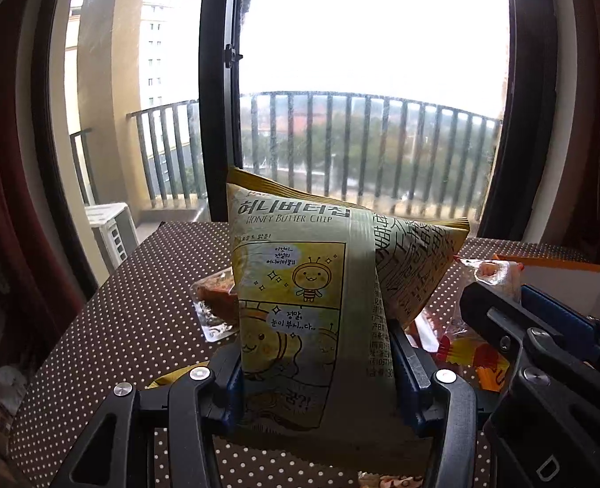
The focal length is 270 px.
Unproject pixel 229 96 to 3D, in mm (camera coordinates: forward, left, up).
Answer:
(563, 171, 343)

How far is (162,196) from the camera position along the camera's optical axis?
2.25 meters

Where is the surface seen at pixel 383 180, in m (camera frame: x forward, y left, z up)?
(0.679, -0.214, 0.166)

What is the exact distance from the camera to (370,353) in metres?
0.09

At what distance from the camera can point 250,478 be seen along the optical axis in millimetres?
178

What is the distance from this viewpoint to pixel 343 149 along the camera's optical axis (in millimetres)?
649

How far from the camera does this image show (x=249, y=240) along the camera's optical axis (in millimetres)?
104

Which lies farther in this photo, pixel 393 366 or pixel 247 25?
pixel 247 25

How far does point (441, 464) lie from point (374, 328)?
2.14 inches

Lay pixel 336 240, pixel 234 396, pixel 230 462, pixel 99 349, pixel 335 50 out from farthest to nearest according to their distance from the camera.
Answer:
pixel 335 50
pixel 99 349
pixel 230 462
pixel 336 240
pixel 234 396

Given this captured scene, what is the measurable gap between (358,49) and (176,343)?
67.3 centimetres

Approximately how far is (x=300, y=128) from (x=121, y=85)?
205.4 centimetres

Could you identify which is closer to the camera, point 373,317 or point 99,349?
point 373,317

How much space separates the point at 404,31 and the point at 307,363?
0.70 metres

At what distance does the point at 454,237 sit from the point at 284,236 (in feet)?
0.29

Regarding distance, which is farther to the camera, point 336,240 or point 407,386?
point 336,240

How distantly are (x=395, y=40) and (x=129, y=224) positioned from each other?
1585 mm

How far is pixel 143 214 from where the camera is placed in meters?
2.22

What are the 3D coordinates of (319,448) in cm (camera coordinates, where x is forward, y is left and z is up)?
(8.6, -0.6, -8.0)

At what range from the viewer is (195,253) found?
493mm

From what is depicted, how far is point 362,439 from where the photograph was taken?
8.2 cm

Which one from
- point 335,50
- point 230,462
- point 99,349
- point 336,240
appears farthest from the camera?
point 335,50

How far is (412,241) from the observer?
113 mm
